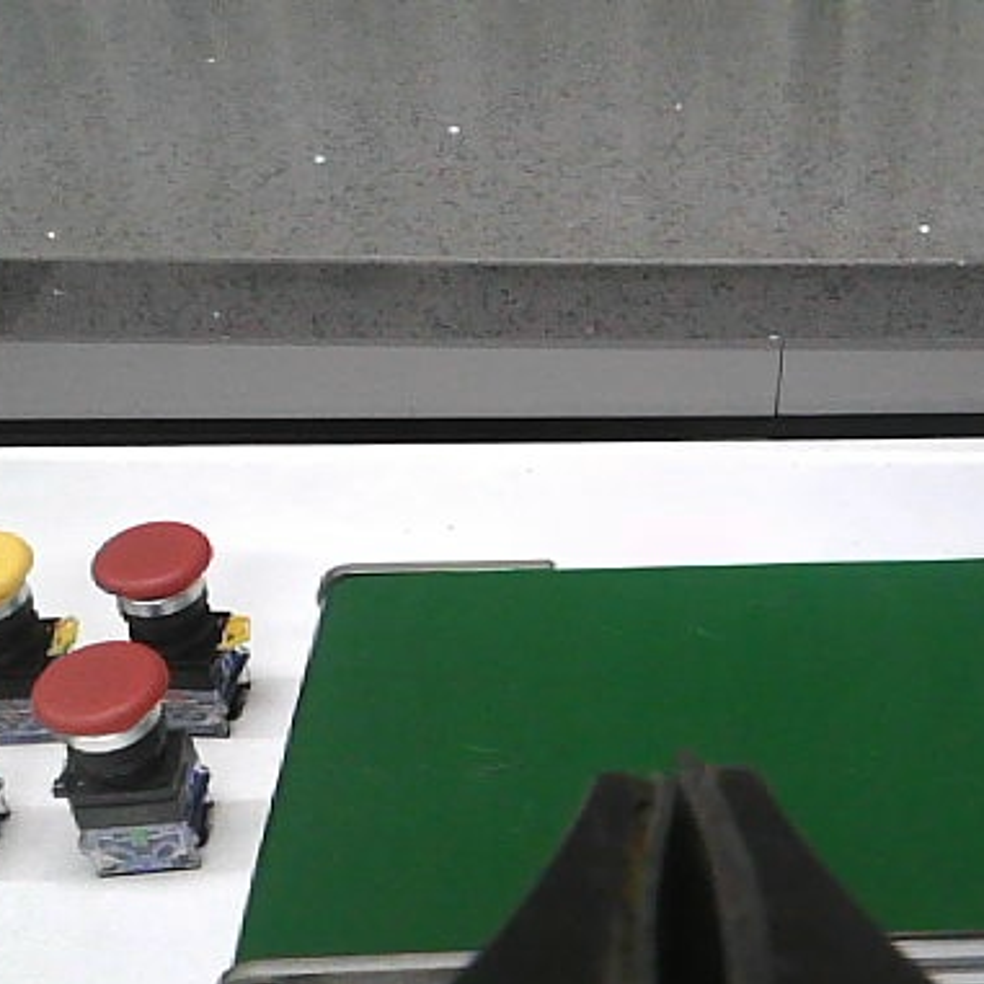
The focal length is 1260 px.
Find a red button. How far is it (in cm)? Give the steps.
Location: (151, 561)
Endpoints: (94, 561), (210, 561)
Size in pixels = 210 - 94 = 116 px
Physical size ~ 3.7 cm
Depth = focal length * physical size / size in pixels = 1260 * 3.7 / 116 = 40.2 cm
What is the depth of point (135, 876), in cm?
41.8
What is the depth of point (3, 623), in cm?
42.8
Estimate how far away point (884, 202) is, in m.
0.602
